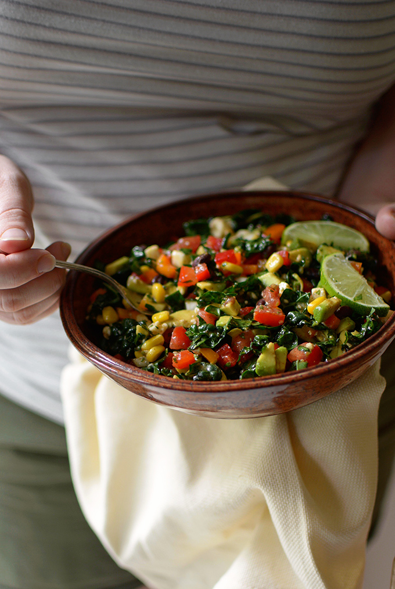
1. Checking: how far is the metal fork near (106,279) from my camera right now?
around 16.5 inches
2. Camera distance of the lime wedge near (325,235)?
around 17.2 inches
3. Roughly how long would you say the lime wedge near (325,235) is?
around 2.2 inches
